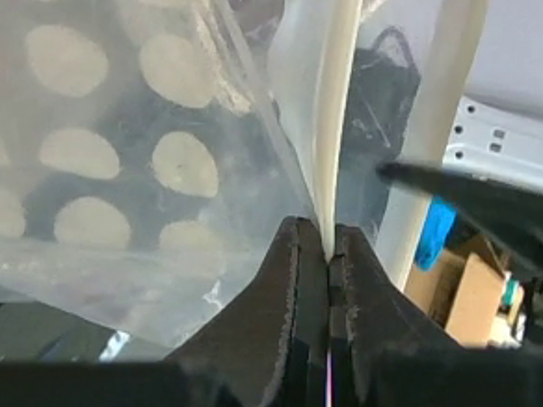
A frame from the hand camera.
Q: Find the distance between pixel 114,131 and the camera.
(A) 23.6 inches
(B) 12.2 inches
A: B
Q: Need depth of pixel 426,320 from the camera.
(A) 2.3 inches
(B) 3.4 inches
A: B
Q: Please tell me the depth of pixel 4,259 as seen from the camera.
(A) 12.7 inches
(B) 4.7 inches
(C) 20.9 inches
(D) 7.7 inches
A: A
Q: what is distance of pixel 527,398 to the camera
(A) 1.3 inches
(B) 0.7 inches
(C) 2.5 inches
A: A
